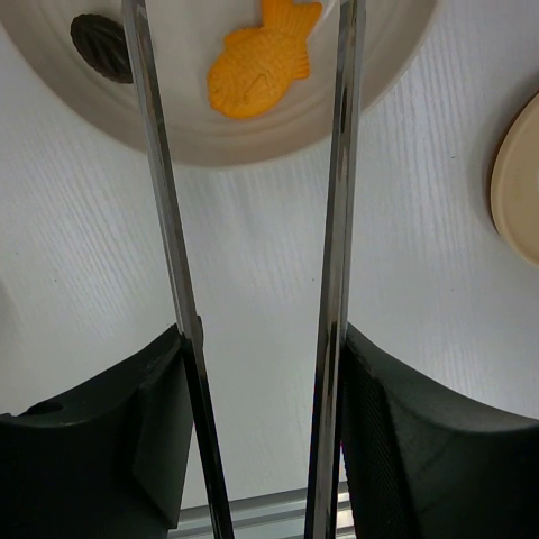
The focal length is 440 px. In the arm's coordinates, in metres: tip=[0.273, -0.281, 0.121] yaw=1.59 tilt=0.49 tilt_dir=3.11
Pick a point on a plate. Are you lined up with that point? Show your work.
Plate: pixel (190, 28)
Spot straight below the gripper: (259, 233)
Offset right in the picture ≈ -0.031 m
Offset up in the picture ≈ 0.103 m
Picture right, in the arm's axes = (cos(yaw), sin(yaw)) = (cos(1.59), sin(1.59)) = (-0.019, 1.000)
Picture up, in the arm's axes = (-sin(yaw), cos(yaw)) = (-1.000, -0.019)
Move = offset right × picture right + offset up × picture up = -0.031 × (-0.019, 1.000) + 0.103 × (-1.000, -0.019) = (-0.102, -0.033) m
Goal = tip + move = (0.273, -0.281) + (-0.102, -0.033) = (0.171, -0.314) m
Distance to move = √((-0.102)² + (-0.033)²) = 0.107 m
Lined up (within 0.02 m)? 0.107 ≥ 0.02, so no
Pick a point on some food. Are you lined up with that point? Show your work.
Food: pixel (259, 62)
Spot straight below the gripper: (259, 233)
Offset right in the picture ≈ 0.002 m
Offset up in the picture ≈ 0.086 m
Picture right, in the arm's axes = (cos(yaw), sin(yaw)) = (cos(1.59), sin(1.59)) = (-0.019, 1.000)
Picture up, in the arm's axes = (-sin(yaw), cos(yaw)) = (-1.000, -0.019)
Move = offset right × picture right + offset up × picture up = 0.002 × (-0.019, 1.000) + 0.086 × (-1.000, -0.019) = (-0.086, 0.000) m
Goal = tip + move = (0.273, -0.281) + (-0.086, 0.000) = (0.187, -0.281) m
Distance to move = √((-0.086)² + 0.000²) = 0.086 m
Lined up (within 0.02 m)? 0.086 ≥ 0.02, so no
